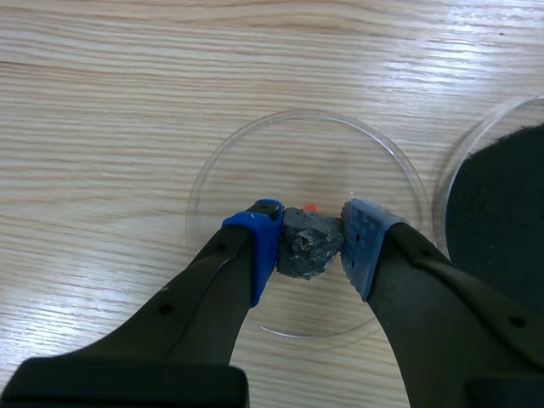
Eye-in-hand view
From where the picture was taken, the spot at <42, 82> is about 14.5 centimetres away.
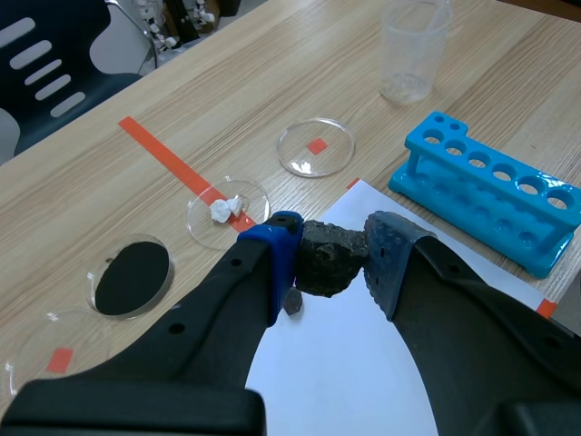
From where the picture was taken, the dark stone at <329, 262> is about 12.1 centimetres away.
